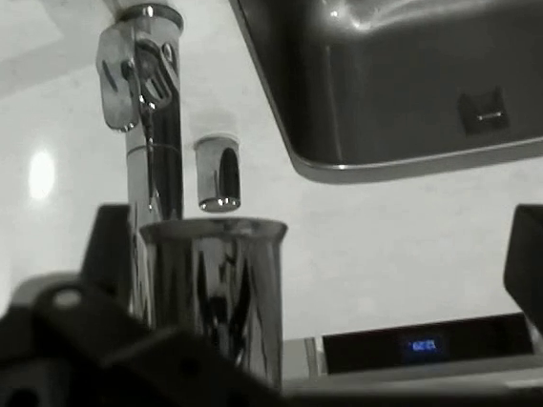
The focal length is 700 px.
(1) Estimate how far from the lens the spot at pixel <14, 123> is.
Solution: The spot at pixel <14, 123> sits about 617mm away.
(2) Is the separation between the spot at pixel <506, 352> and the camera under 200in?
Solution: yes
